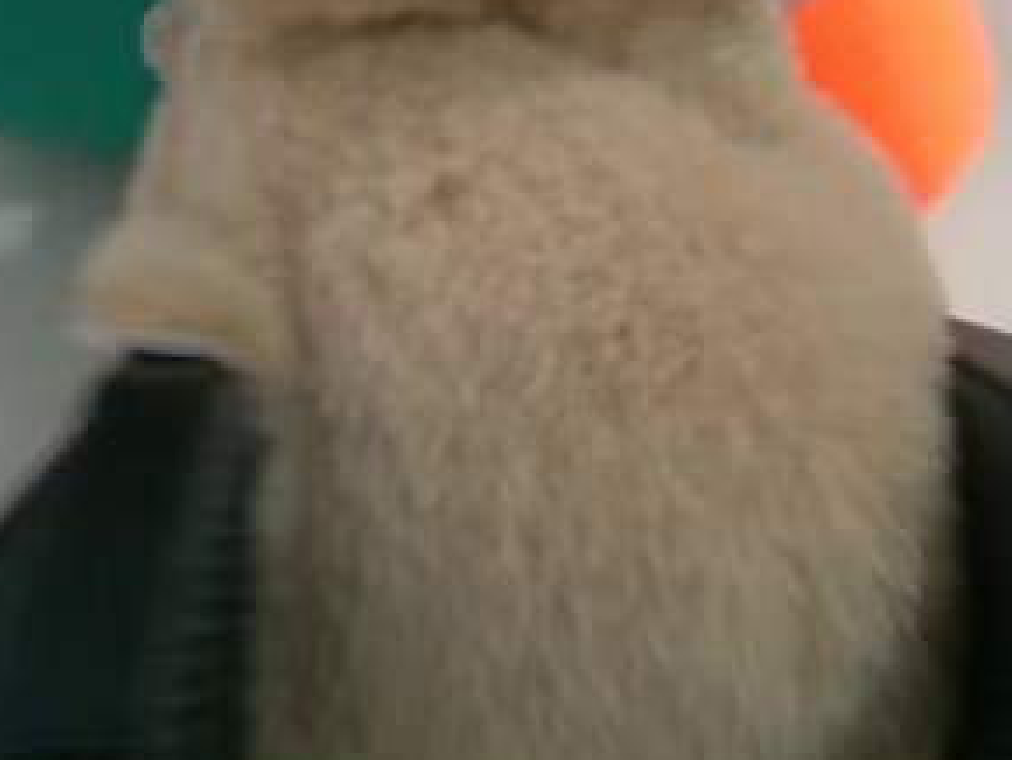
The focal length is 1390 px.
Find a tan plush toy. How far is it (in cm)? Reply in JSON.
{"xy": [569, 292], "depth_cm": 7.8}
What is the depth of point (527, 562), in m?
0.074
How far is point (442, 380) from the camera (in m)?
0.078
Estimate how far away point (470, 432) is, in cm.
7.6
